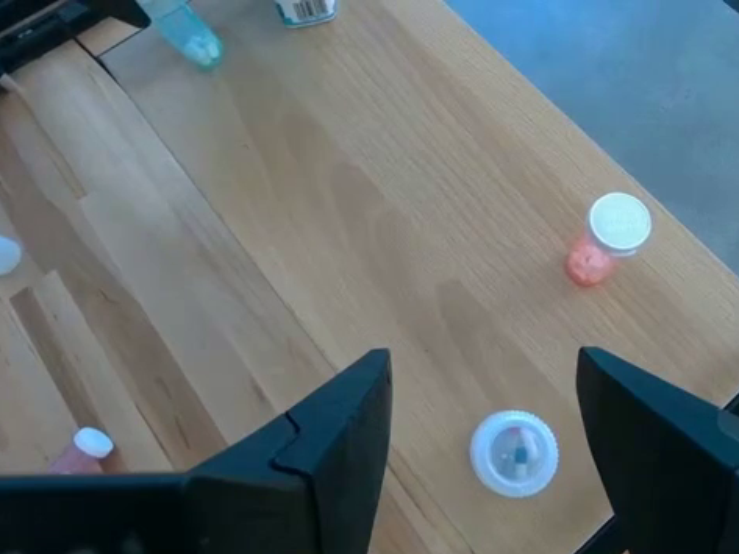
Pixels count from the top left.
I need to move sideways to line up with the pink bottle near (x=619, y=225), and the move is 64 millimeters right.
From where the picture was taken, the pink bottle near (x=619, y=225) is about 215 millimeters away.
